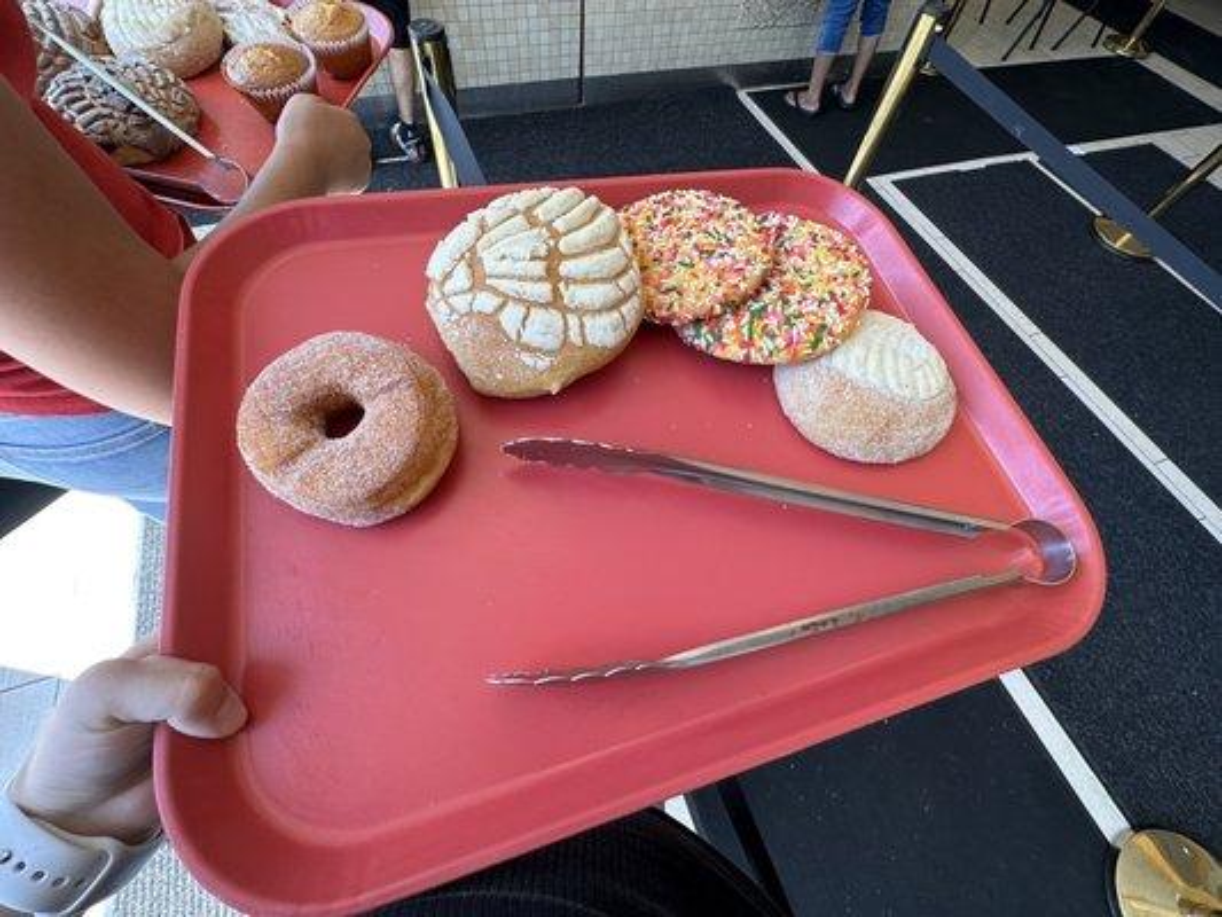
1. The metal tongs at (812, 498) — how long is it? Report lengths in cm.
28.8 centimeters
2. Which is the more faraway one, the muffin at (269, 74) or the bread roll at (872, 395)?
the muffin
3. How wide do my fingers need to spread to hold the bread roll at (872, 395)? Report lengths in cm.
9.0 centimeters
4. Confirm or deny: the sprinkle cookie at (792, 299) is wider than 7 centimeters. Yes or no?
yes
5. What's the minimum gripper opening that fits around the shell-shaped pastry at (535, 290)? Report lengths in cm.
10.5 centimeters
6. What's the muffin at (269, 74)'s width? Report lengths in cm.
6.9 centimeters
